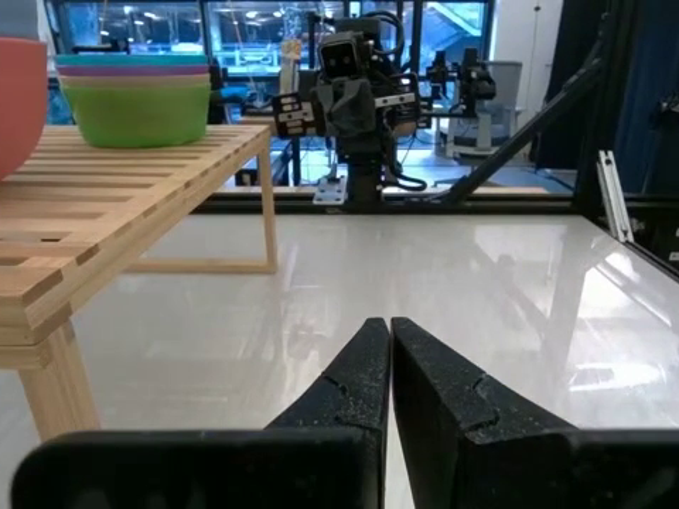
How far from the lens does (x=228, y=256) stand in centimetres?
61.4

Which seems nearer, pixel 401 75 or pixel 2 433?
pixel 2 433

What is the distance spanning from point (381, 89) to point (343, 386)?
1.779 feet

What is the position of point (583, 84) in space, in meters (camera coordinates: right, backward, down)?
(0.394, -0.732, -0.276)

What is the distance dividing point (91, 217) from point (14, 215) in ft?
0.122

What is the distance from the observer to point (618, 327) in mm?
451

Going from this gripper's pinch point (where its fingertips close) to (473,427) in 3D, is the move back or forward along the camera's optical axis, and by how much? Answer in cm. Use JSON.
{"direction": "back", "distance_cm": 5.1}

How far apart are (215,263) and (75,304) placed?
415mm

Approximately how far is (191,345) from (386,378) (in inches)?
14.87

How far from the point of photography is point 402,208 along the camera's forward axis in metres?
0.780

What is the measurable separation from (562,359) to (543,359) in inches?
0.64

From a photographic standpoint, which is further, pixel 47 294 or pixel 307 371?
pixel 307 371

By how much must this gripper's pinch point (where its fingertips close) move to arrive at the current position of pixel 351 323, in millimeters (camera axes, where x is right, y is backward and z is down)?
(1, -352, 49)

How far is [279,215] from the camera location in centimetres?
78.1

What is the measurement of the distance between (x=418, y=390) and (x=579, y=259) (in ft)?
1.996

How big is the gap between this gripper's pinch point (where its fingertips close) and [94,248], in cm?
12.3

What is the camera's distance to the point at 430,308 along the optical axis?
1.586 ft

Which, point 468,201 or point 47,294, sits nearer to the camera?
point 47,294

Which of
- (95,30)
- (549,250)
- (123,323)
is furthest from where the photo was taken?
(95,30)

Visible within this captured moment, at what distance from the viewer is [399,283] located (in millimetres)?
542

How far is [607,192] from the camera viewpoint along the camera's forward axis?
28.15 inches

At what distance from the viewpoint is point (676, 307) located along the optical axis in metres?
0.487

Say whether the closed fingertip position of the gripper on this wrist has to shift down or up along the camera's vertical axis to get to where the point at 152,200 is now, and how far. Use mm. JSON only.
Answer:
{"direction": "up", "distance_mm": 47}

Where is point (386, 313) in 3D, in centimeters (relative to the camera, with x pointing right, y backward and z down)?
(5.0, -48.1, 6.2)

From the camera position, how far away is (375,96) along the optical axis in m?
0.566

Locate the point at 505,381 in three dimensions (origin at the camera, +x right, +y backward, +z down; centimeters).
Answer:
(13.7, -37.5, 10.5)

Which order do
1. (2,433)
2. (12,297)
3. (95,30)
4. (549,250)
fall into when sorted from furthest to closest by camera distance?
(95,30) → (549,250) → (2,433) → (12,297)
